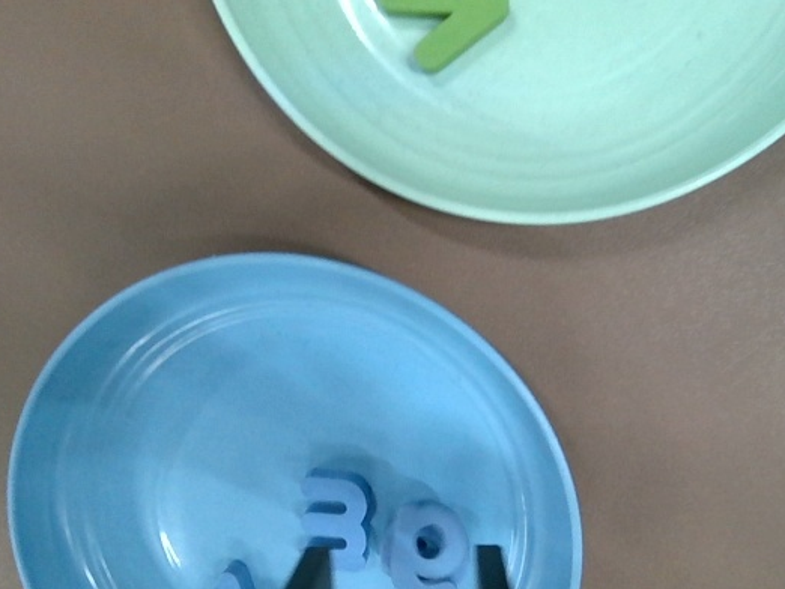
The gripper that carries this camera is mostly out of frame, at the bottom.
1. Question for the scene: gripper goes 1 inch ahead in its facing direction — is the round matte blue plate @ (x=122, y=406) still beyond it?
yes
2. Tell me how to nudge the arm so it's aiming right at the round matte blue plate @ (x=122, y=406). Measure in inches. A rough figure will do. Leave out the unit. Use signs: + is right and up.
(-4, 2)
